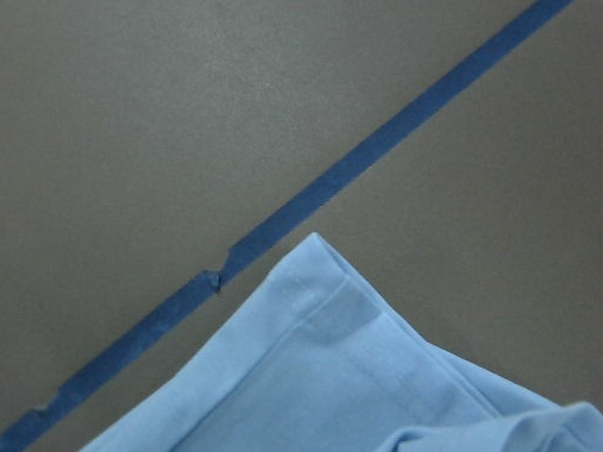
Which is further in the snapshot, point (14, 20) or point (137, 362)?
point (14, 20)

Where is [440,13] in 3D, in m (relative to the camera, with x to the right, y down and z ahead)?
(0.060, -0.091, 0.237)

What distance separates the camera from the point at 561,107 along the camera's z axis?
22.0 cm

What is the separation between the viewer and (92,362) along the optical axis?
200 millimetres

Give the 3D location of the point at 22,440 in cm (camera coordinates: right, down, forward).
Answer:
(-9.9, 7.6, 19.3)

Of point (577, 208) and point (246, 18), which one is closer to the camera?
point (577, 208)

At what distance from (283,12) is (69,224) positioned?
0.13 metres

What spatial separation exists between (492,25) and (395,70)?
0.153 ft

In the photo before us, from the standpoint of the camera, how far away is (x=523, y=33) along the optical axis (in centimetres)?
23.1

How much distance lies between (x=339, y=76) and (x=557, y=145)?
0.298 feet

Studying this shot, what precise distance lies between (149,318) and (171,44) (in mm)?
120

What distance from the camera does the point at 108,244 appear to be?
215mm

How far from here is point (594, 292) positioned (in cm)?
19.6

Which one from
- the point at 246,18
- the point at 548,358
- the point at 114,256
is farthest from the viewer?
the point at 246,18

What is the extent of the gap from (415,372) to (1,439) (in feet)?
0.50

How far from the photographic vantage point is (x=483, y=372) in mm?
190

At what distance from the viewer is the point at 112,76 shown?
238 millimetres

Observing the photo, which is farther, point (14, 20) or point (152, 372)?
point (14, 20)

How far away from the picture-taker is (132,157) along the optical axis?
22.6 centimetres

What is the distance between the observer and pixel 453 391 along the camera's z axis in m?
0.20

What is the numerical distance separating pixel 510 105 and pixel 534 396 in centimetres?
11.2

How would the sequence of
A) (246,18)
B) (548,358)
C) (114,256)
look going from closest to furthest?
1. (548,358)
2. (114,256)
3. (246,18)

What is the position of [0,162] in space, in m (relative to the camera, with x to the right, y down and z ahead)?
(-0.125, -0.026, 0.229)
